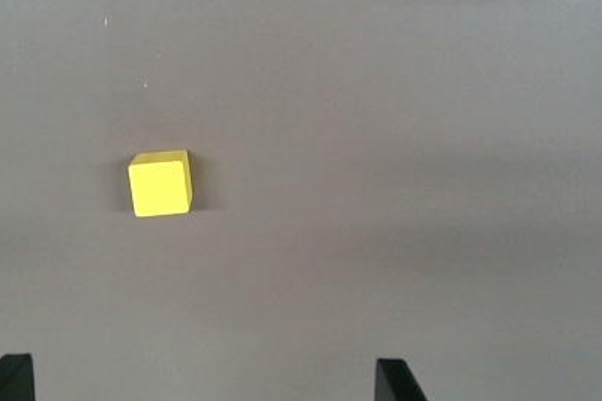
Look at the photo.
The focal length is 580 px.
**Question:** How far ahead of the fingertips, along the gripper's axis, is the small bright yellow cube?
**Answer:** 14.1 inches

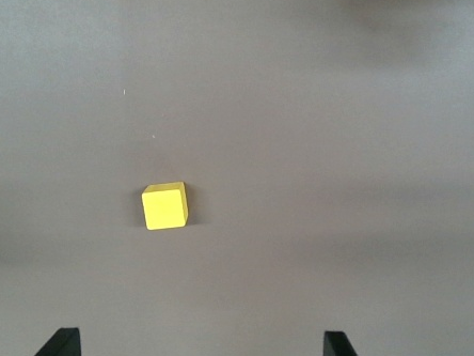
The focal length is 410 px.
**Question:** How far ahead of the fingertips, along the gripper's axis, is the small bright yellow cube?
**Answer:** 14.2 inches

